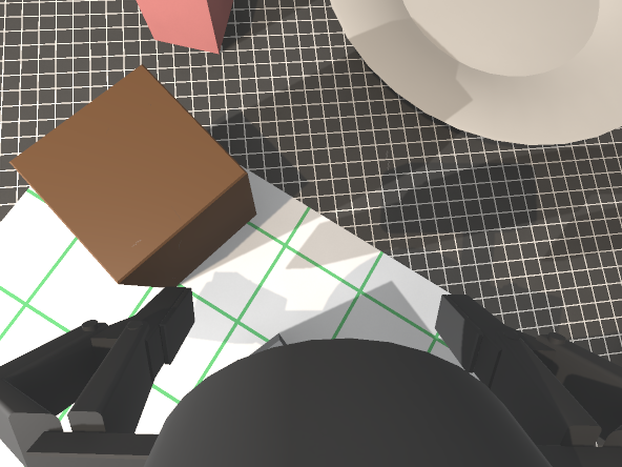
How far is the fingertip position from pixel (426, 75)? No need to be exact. Approximately 6 in
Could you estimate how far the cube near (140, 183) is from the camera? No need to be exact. Approximately 4 in
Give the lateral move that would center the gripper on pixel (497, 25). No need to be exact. Right by 5 in
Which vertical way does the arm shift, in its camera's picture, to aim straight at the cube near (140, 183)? Up
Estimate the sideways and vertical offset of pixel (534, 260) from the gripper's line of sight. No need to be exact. Right by 5 in, up by 0 in
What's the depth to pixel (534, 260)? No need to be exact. Approximately 7 in
